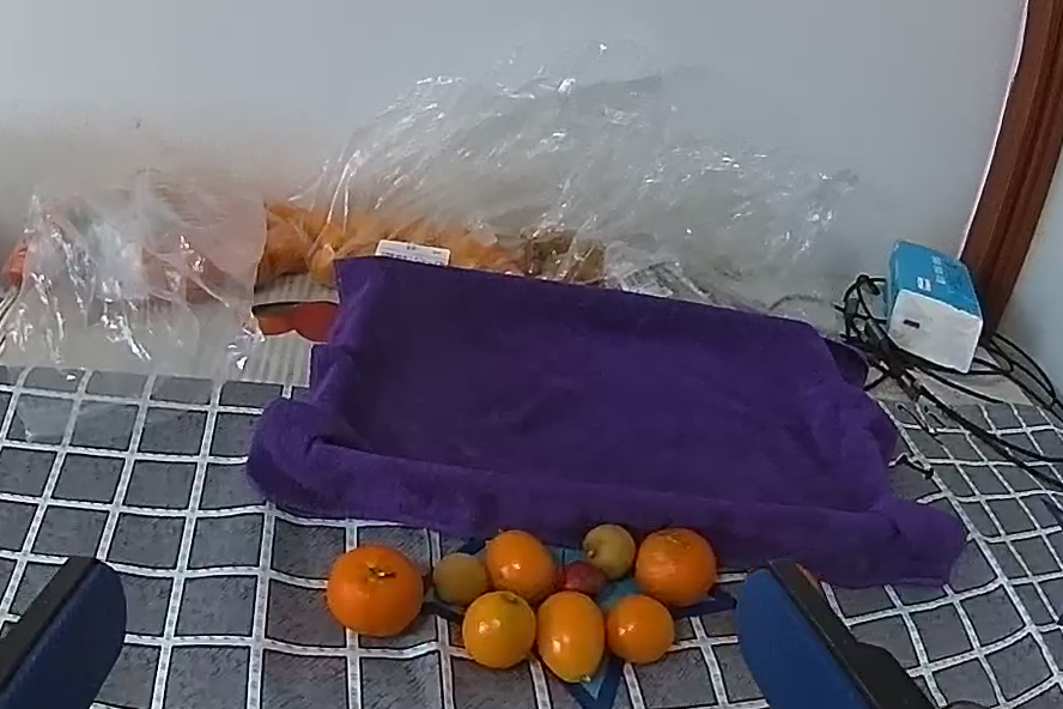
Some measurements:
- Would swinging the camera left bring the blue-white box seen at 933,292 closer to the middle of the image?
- no
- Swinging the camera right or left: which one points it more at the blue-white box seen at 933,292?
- right
